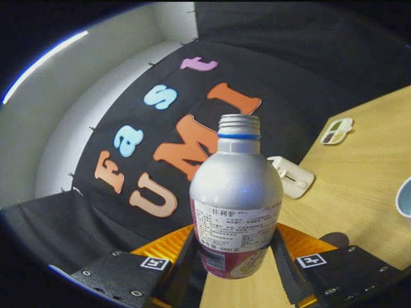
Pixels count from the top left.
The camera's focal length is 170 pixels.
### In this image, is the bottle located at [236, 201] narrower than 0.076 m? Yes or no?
Yes.

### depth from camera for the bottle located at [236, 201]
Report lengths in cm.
9.2 cm.

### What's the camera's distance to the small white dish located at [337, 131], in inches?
19.9 in.

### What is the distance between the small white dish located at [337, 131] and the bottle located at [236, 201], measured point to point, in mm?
592 mm.

